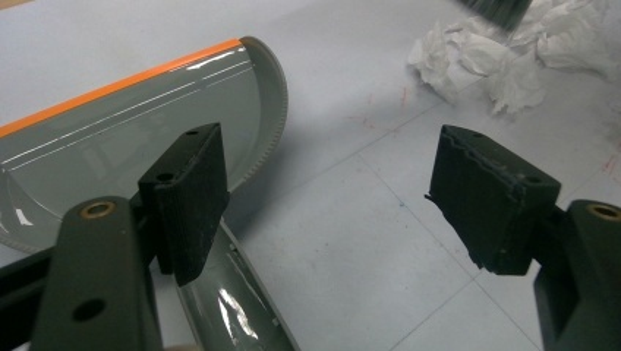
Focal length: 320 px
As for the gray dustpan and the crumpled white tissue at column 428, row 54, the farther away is the crumpled white tissue.
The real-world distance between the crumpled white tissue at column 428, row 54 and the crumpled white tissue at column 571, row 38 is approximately 11.1 cm.
